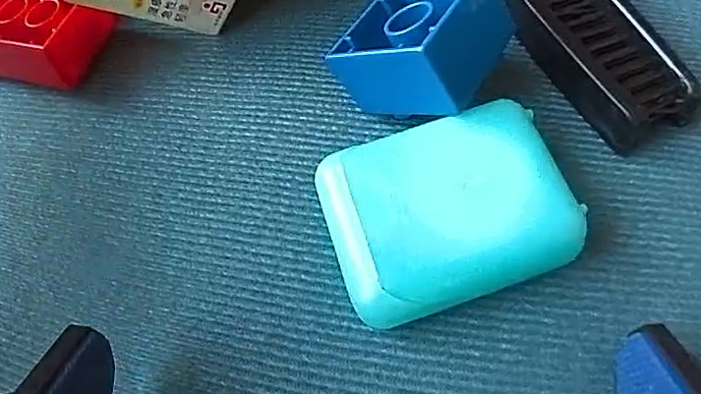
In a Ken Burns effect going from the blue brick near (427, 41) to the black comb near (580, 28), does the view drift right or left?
right
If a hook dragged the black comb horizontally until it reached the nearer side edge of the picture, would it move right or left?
right
